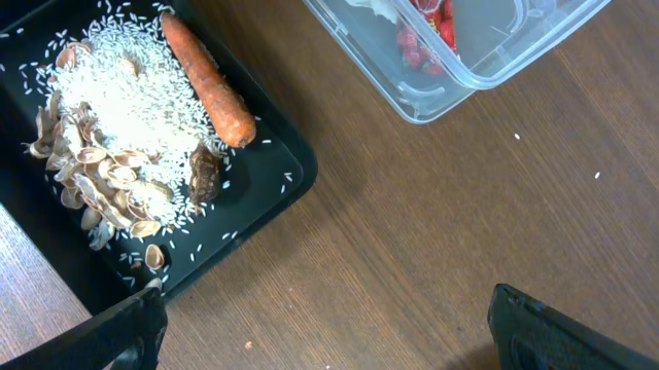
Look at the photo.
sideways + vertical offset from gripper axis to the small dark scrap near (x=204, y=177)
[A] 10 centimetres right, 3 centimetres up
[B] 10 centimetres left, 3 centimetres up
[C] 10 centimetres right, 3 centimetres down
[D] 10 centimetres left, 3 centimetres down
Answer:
D
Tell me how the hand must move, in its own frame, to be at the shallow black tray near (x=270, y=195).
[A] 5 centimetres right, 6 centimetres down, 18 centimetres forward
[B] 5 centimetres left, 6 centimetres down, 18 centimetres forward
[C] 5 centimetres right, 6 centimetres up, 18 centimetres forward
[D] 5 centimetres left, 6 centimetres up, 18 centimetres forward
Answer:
B
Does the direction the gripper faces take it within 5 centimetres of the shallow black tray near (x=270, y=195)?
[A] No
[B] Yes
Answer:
A
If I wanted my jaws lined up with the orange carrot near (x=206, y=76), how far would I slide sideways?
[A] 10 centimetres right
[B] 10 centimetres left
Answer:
B
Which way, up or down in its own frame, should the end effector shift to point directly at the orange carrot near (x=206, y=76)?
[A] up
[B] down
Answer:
A
